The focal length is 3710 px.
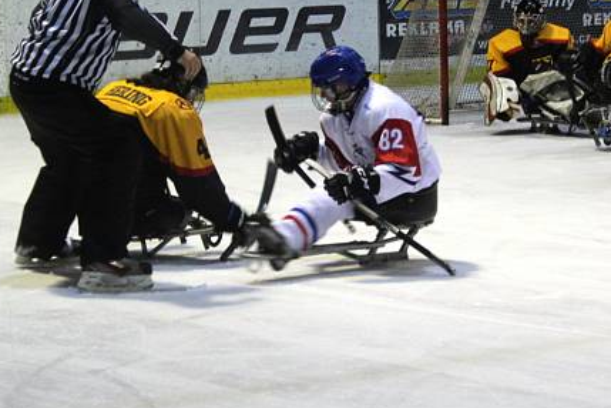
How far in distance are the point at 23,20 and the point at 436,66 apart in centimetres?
417

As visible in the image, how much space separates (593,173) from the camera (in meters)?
20.6

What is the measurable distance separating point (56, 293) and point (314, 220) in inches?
38.7

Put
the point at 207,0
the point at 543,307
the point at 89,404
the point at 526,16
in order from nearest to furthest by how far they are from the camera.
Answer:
1. the point at 89,404
2. the point at 543,307
3. the point at 526,16
4. the point at 207,0

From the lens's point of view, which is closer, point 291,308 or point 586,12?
point 291,308

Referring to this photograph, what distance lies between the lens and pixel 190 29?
1248 inches

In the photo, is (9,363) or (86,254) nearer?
(9,363)

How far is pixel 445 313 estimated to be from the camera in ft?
40.4

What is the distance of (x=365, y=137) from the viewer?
14.2 m

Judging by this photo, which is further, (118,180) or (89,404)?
(118,180)

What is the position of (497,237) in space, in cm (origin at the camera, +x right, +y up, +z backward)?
(82, -14, -1583)

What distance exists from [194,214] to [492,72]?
10.2 metres

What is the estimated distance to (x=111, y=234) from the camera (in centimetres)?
1321

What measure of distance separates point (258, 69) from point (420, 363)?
21.8m

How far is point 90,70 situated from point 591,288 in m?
1.98

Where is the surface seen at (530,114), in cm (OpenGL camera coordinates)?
(152, 60, -2510)

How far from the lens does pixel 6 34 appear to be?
1180 inches

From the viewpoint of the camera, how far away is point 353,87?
14.0 metres

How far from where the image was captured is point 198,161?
14083 mm

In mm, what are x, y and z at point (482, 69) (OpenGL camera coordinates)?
(1356, 1033, -28504)

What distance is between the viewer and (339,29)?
33.5 m

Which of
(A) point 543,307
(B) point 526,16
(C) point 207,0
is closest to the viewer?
(A) point 543,307

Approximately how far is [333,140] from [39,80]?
155cm
